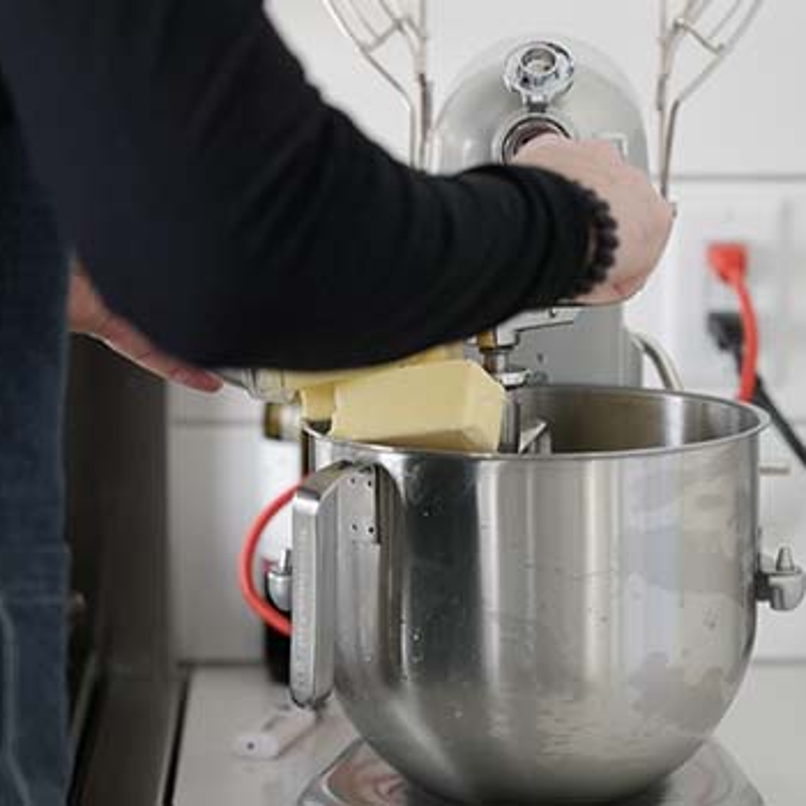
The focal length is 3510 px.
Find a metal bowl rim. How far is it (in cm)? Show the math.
Pixel: (586, 454)
Opposite edges: (305, 431), (770, 417)
Size in the image = sqrt((770 - 305)^2 + (431 - 417)^2) = 465 px
Real size ≈ 23.5 cm
Depth = focal length * real size / size in the image = 3510 * 23.5 / 465 = 177.4 cm
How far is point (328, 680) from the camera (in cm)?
175.2
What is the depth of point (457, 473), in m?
1.73
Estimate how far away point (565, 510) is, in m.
1.72
